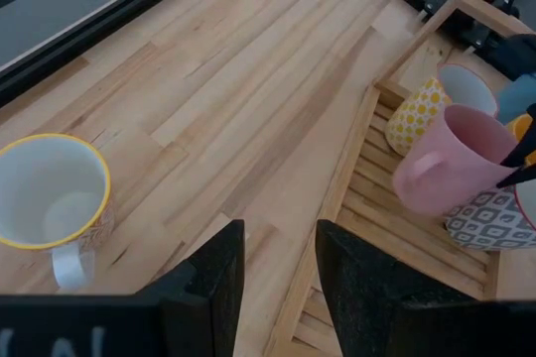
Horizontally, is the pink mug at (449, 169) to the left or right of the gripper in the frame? Right.
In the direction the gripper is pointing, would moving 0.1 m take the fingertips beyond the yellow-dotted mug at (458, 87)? No.
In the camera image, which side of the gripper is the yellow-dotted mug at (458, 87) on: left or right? Right.
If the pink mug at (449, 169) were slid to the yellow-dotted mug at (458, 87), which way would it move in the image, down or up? Up.
